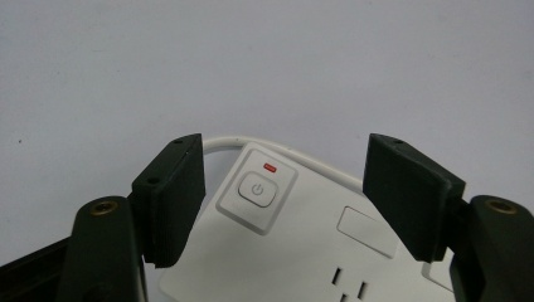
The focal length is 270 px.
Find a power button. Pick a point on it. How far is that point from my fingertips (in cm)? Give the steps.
Where the fingertips would meet: pixel (290, 169), depth ≈ 11.4 cm
Power button: pixel (258, 189), depth ≈ 13.9 cm
Ahead = object depth - fingertip depth = 13.9 - 11.4 = 2.5 cm
Right of the fingertips ≈ -1.4 cm
Down from the fingertips ≈ 1.2 cm
Distance = sqrt(ahead^2 + right^2 + down^2) = sqrt(2.5^2 + (-1.4)^2 + 1.2^2) = 3.1 cm
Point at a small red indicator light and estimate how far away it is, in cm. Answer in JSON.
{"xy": [270, 167], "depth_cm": 14.4}
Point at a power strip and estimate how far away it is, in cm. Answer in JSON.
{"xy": [294, 242], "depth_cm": 13.1}
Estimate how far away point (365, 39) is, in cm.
22.7
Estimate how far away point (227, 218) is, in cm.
13.4
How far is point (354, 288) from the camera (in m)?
0.125
